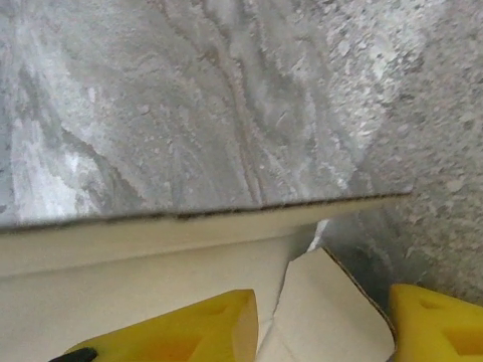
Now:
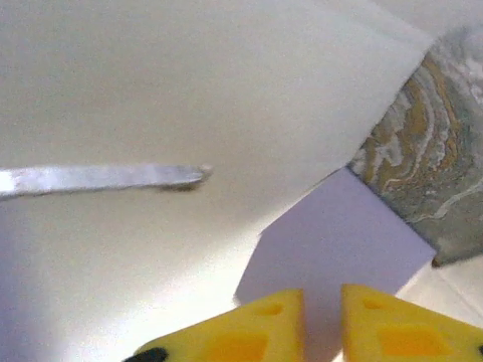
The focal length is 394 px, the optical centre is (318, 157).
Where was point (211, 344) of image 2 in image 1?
on the gripper
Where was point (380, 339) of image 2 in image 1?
on the gripper
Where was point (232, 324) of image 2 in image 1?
on the gripper
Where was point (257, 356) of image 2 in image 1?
on the gripper
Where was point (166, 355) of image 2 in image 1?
on the gripper
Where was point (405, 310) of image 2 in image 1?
on the gripper
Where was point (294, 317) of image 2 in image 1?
on the gripper
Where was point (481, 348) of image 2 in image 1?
on the gripper
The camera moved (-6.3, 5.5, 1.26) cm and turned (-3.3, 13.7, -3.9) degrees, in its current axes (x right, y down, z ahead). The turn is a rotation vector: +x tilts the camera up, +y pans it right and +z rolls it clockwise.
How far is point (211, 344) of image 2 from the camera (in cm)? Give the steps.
Same point in image 1: it moves with the camera, so can't triangulate
Depth by eye ~ 7.0 cm
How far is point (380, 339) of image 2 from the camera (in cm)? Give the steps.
Same point in image 1: it moves with the camera, so can't triangulate
Depth by eye ~ 6.8 cm
